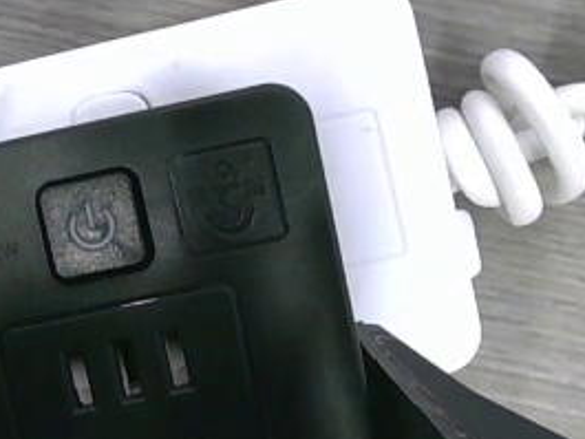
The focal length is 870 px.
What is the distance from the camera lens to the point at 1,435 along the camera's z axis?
0.105 metres

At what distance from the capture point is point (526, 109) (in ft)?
0.573

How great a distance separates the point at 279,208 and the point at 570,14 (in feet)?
0.401

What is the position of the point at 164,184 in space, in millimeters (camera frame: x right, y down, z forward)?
(-16, -4, 106)

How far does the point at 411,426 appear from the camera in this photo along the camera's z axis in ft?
0.353

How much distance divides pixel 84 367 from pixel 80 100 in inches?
2.90

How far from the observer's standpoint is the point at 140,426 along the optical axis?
0.349 feet

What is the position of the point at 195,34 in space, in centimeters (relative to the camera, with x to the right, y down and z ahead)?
(-1.9, -3.6, 16.6)

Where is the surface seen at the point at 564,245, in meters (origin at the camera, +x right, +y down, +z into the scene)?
(0.060, 0.006, 0.203)

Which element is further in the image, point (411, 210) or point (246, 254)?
point (411, 210)

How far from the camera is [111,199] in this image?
0.106 m

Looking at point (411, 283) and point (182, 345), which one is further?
point (411, 283)

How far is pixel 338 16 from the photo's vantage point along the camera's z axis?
16.8cm

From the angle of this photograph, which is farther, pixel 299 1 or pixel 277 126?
pixel 299 1

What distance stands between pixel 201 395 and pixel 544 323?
117 mm

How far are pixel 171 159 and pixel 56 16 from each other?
0.103m

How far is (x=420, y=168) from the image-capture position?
170mm

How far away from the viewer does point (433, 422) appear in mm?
101

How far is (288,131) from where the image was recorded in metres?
0.108

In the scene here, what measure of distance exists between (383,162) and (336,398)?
0.069m
